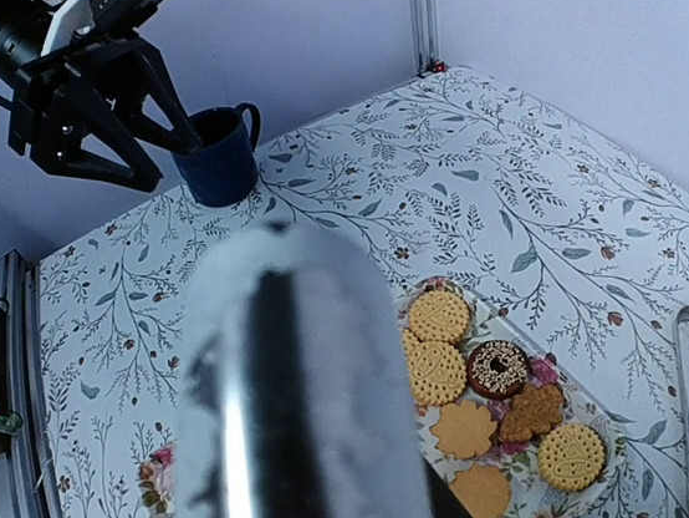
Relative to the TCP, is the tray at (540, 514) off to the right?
Yes.
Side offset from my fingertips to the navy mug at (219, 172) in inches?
left 3.8
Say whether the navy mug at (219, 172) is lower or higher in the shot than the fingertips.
Higher.
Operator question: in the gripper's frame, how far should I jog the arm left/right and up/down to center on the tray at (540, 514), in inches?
right 5.7 and down 6.1
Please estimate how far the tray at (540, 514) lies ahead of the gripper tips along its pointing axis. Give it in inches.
2.0
